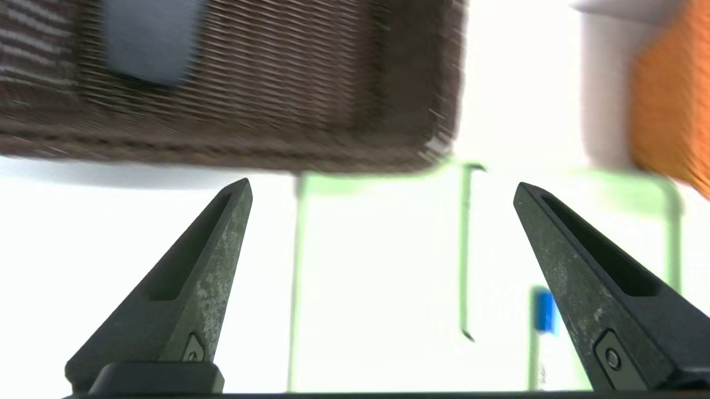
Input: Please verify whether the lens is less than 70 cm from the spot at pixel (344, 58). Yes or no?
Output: yes
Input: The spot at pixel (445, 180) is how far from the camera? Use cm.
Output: 33 cm
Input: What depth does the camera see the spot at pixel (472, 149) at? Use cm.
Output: 34 cm
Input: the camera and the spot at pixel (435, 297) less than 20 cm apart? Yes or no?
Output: no
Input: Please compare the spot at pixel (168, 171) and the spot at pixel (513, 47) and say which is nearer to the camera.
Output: the spot at pixel (168, 171)
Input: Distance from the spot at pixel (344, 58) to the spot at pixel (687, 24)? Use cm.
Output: 30 cm
